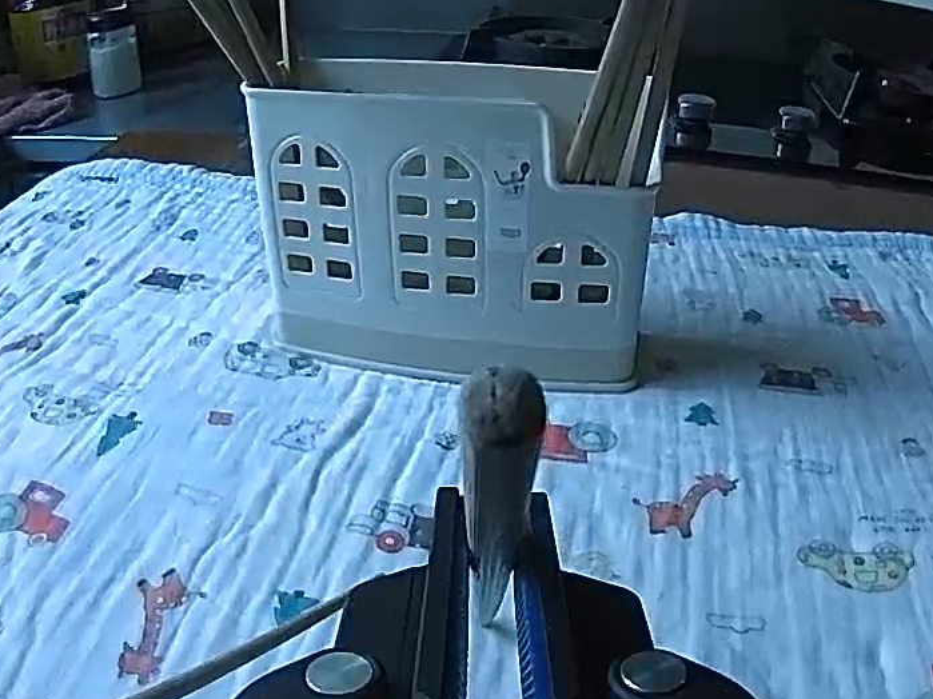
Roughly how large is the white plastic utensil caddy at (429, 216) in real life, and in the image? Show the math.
True size ≈ 18.5 cm
Endpoints: (260, 203), (649, 235)
Apparent size = √((649 - 260)² + (235 - 203)²) = 390 px
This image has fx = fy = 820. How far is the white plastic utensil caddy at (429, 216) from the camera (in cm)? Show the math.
Distance = focal length · true size / apparent size = 820 · 18.5 / 390 = 38.9 cm
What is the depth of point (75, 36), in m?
0.921
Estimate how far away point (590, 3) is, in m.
1.122
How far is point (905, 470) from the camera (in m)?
0.346
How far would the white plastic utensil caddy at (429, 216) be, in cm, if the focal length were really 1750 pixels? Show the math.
Distance = focal length · true size / apparent size = 1750 · 18.5 / 390 = 83.0 cm
